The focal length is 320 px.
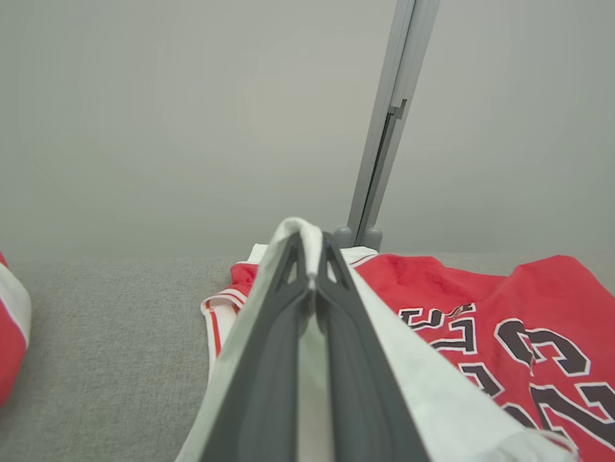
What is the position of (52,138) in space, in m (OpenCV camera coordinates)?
(-0.380, -0.138, 0.467)

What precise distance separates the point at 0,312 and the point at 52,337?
0.040 m

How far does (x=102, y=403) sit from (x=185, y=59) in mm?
440

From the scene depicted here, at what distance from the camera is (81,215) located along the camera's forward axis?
1.754 feet

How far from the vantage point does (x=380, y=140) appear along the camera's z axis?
1.870 feet

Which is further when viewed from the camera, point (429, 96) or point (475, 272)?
point (429, 96)

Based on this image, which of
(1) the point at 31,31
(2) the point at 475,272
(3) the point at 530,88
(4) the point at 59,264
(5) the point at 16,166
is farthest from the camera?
(3) the point at 530,88

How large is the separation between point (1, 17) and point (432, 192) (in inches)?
28.57

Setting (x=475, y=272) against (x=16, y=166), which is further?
(x=16, y=166)

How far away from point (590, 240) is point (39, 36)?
4.001 feet

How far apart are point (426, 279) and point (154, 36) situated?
46.9 cm

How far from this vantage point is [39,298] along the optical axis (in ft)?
0.781

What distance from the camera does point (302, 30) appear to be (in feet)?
1.481

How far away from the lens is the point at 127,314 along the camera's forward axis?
9.23 inches

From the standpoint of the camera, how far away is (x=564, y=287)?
0.297 m

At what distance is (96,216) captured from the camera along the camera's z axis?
54.0cm

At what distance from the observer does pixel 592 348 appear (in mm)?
227

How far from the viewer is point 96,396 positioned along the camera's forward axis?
0.175m

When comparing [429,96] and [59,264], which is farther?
[429,96]

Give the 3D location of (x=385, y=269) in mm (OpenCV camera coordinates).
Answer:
(76, 37, 302)

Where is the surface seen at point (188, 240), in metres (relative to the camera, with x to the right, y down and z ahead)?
(-0.220, 0.018, 0.594)

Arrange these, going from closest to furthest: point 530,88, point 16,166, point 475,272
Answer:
point 475,272, point 16,166, point 530,88

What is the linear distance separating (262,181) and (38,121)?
33.8 centimetres
